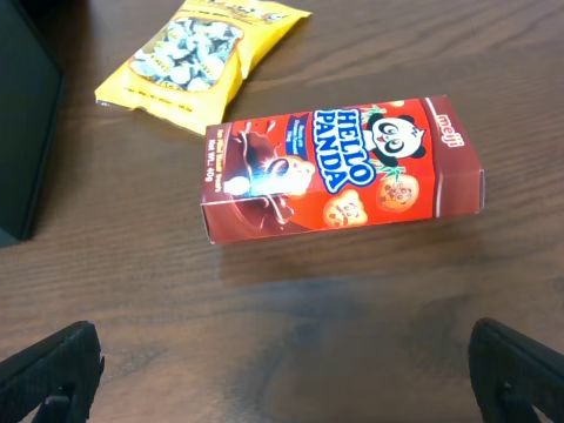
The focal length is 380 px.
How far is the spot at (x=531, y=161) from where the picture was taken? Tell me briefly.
Looks like 23.0 centimeters.
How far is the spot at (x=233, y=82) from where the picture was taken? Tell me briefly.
Looks like 28.2 centimeters.
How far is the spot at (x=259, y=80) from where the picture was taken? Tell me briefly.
Looks like 30.1 centimeters.
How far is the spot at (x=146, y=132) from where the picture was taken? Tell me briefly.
Looks like 28.5 centimeters.
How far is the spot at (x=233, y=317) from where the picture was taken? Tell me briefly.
Looks like 20.0 centimeters.
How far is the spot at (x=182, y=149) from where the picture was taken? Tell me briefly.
Looks like 27.1 centimeters.
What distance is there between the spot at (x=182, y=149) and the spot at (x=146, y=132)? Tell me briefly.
About 3.8 centimeters.
